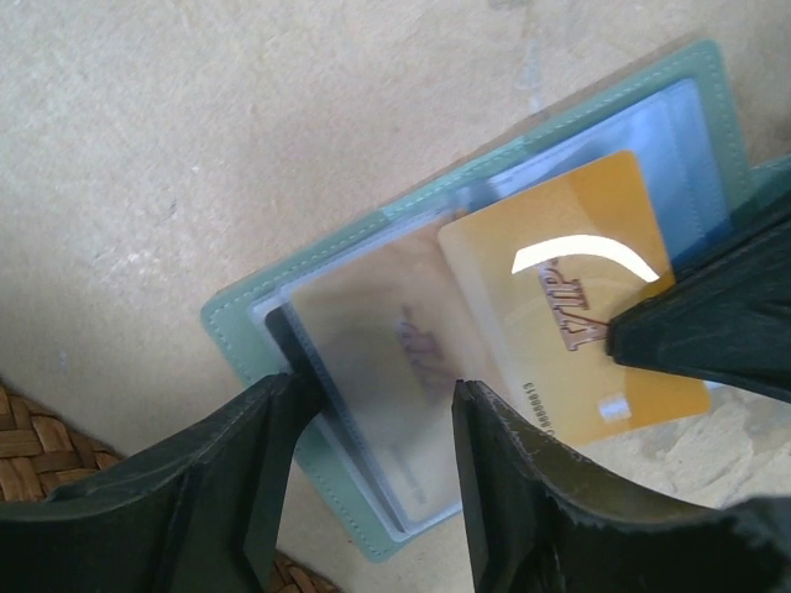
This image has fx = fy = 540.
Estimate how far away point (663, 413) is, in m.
0.163
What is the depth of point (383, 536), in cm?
18.3
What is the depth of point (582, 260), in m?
0.147
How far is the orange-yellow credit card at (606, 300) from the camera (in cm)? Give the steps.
Physical size ≈ 5.4 cm
Edge pixels: (485, 340), (673, 278)
Apparent size = √((673 - 485)² + (340 - 278)²) = 198 px
Distance = focal length · physical size / apparent size = 540 · 5.4 / 198 = 14.7 cm
